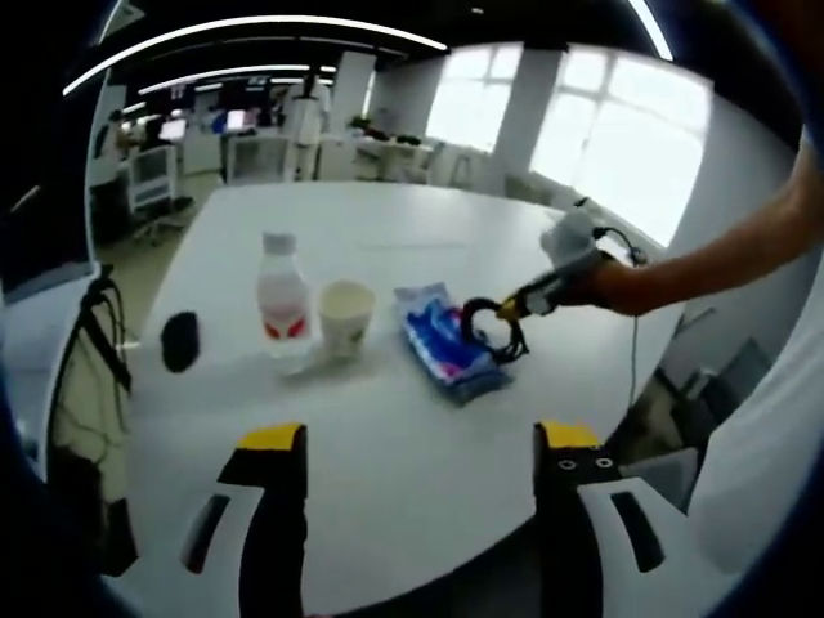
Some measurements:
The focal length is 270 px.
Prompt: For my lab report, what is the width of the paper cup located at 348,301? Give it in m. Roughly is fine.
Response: 0.06 m.

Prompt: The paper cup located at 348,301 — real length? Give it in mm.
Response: 95 mm.

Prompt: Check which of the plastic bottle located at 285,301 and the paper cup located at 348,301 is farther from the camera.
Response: The paper cup.

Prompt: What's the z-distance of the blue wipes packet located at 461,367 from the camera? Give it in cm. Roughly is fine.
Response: 34 cm.

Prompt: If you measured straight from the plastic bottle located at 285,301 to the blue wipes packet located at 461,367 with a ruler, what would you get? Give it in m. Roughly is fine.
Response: 0.23 m.

